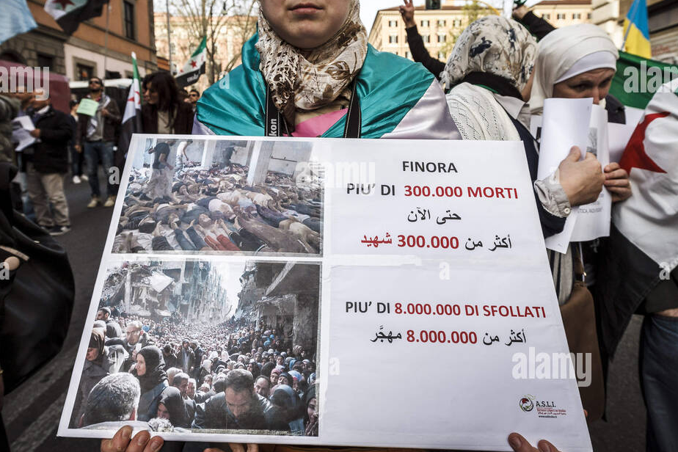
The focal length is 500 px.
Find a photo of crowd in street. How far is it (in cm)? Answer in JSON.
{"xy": [204, 349], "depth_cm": 67.7}
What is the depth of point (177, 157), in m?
0.77
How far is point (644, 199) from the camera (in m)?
1.07
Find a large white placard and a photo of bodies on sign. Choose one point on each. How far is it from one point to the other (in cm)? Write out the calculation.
Large white placard: pixel (360, 285), depth ≈ 70.5 cm
Photo of bodies on sign: pixel (221, 198), depth ≈ 74.4 cm
Difference in the image plane ≈ 23.7 cm
Depth difference = 74.4 - 70.5 = 3.9 cm
Straight-line distance = √(difference in the image plane² + depth difference²) = √(23.7² + 3.9²) = 24.0 cm
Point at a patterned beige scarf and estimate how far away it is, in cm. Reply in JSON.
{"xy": [310, 65], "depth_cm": 91.3}
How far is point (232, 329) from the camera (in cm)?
68.7
